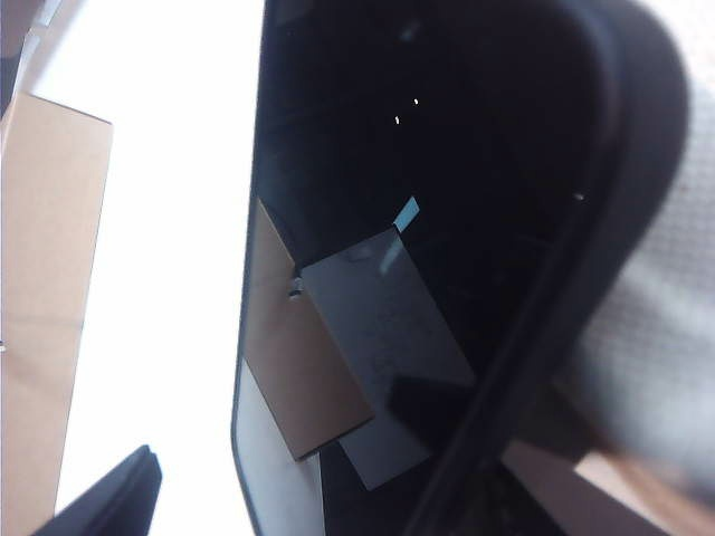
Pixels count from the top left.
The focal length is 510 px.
[request] How far does the camera sit from pixel x=56, y=347?
[reply] 339 mm
[request] What distance separates pixel x=102, y=420 from the camera?
[reply] 295 mm
[request] How far is pixel x=102, y=420 from pixel x=216, y=297?
[reply] 132 mm
[request] Which is nearest the camera out of pixel x=216, y=297 and pixel x=75, y=185?
[reply] pixel x=216, y=297
